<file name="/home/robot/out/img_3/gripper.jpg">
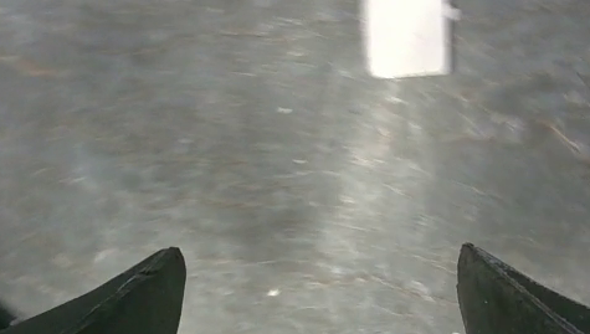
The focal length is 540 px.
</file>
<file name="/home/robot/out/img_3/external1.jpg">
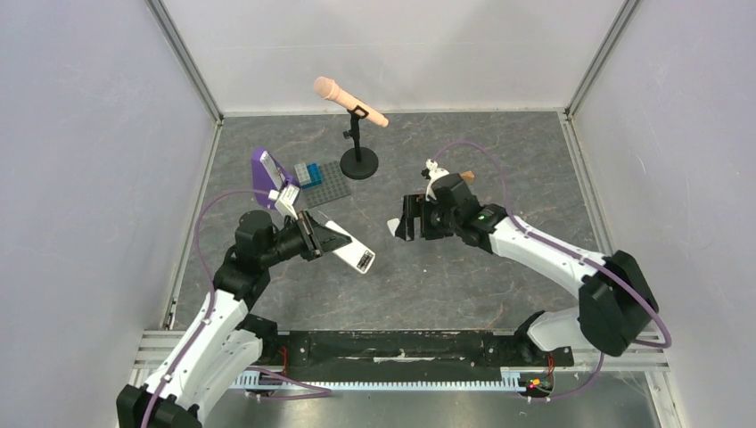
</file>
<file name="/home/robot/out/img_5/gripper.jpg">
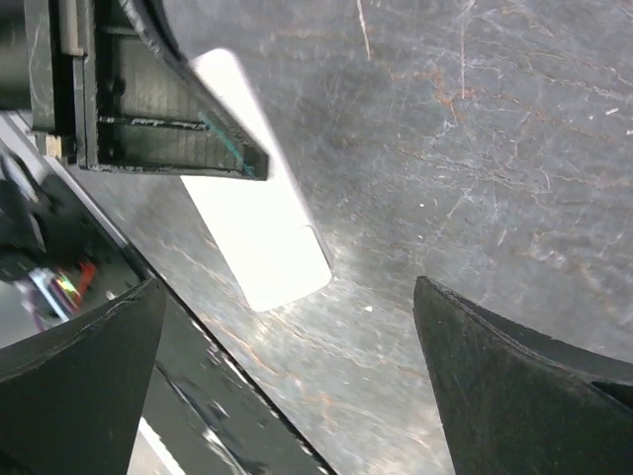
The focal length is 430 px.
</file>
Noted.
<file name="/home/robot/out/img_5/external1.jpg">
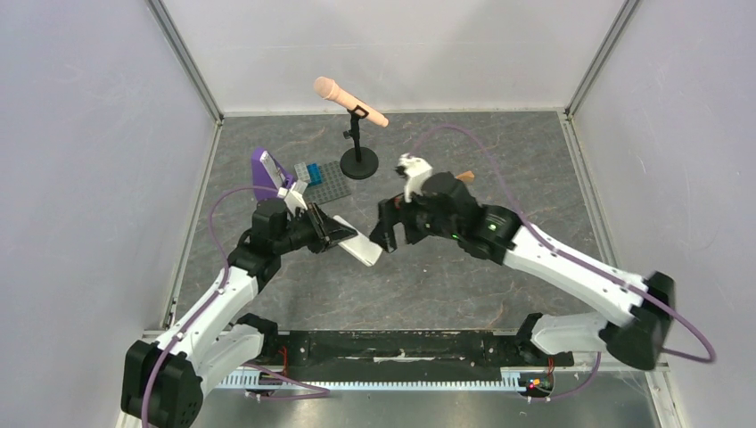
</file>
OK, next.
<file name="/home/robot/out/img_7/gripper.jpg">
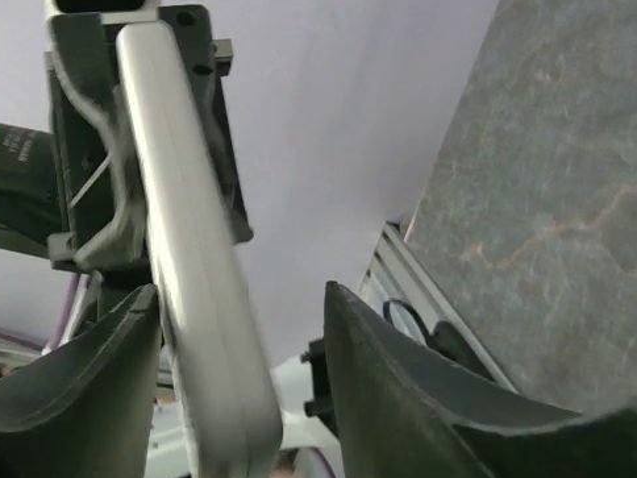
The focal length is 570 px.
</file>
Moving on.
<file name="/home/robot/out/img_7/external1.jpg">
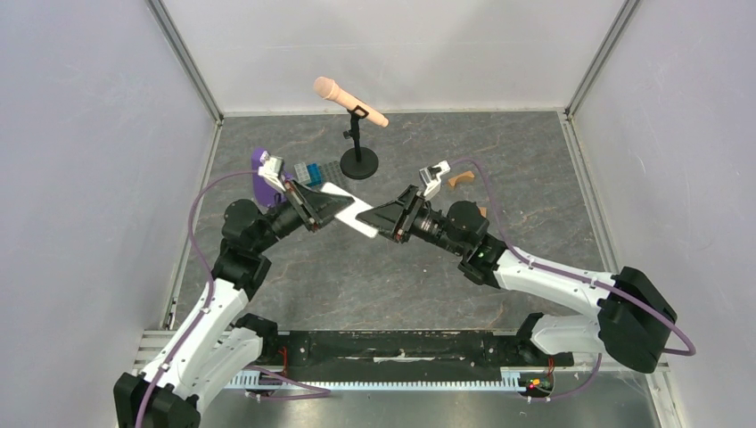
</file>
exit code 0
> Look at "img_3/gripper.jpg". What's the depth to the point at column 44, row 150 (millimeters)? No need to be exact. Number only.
358
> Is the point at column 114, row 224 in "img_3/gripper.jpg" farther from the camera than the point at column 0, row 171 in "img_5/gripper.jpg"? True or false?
false
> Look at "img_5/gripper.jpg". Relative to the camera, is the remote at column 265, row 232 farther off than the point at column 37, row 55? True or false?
true
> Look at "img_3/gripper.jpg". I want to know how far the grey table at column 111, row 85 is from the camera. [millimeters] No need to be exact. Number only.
322
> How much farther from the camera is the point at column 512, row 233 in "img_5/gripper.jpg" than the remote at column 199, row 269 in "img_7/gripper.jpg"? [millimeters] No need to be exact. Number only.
221
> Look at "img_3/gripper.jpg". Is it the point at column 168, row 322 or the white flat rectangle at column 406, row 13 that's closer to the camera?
point at column 168, row 322
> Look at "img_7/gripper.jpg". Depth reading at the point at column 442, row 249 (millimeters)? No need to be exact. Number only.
623
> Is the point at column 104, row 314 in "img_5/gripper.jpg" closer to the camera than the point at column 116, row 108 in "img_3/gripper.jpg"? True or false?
true
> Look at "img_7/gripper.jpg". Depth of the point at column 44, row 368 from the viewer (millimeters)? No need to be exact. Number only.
86
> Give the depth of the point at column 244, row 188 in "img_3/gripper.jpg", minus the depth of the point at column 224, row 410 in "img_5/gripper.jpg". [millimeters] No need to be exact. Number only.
-114
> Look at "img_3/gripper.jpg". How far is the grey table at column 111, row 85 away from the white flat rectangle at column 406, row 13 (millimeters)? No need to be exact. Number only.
181
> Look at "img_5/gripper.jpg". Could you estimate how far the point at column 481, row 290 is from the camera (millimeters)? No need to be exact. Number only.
339
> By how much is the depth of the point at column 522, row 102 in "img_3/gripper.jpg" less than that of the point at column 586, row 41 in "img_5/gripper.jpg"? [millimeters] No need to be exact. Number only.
114
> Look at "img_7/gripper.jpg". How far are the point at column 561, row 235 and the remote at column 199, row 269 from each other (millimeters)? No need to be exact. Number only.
406
